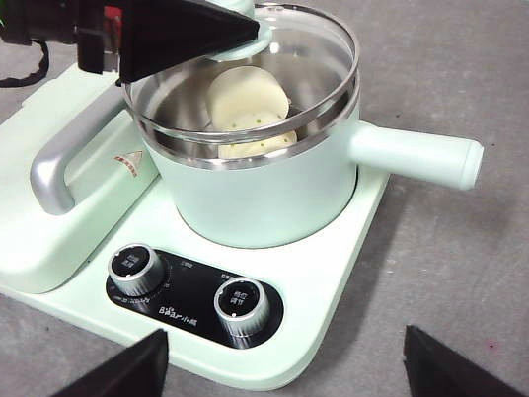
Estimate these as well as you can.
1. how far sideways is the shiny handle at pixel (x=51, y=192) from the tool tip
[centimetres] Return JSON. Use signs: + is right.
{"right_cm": -16.3}
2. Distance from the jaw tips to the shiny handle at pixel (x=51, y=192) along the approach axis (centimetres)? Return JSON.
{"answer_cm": 19.8}
